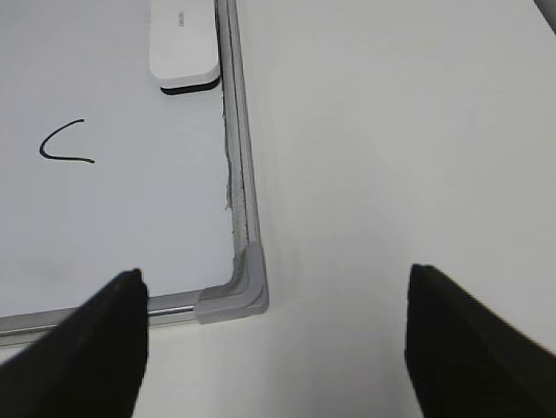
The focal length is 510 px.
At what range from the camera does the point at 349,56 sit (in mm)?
470

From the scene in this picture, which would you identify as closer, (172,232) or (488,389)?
(488,389)

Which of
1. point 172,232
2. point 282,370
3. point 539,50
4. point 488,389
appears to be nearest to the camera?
point 488,389

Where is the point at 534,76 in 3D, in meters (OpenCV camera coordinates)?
(0.218, -0.112, 0.434)

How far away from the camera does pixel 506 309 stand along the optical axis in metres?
0.33

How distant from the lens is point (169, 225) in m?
0.38

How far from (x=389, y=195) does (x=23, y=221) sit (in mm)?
280

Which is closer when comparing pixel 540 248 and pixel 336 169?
pixel 540 248

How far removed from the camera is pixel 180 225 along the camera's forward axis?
14.99 inches

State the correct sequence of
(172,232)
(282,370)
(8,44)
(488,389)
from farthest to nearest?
(8,44), (172,232), (282,370), (488,389)

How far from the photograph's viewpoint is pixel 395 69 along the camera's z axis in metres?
0.46

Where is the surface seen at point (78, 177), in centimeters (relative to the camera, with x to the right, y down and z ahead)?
(-16.1, -2.6, 41.6)

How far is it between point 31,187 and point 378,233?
27.6cm

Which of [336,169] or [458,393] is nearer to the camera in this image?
[458,393]

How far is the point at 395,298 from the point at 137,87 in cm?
29.8

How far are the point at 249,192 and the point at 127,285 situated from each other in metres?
0.28

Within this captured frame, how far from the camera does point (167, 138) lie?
43.0cm

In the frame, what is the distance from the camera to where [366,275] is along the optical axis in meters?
0.35

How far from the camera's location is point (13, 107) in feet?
1.54

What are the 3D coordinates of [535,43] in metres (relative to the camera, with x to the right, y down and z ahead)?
(0.230, -0.148, 0.456)

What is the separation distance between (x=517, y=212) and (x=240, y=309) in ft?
0.68

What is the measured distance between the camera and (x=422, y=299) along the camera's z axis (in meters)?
0.11

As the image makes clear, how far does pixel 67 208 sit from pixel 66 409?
13.70 inches
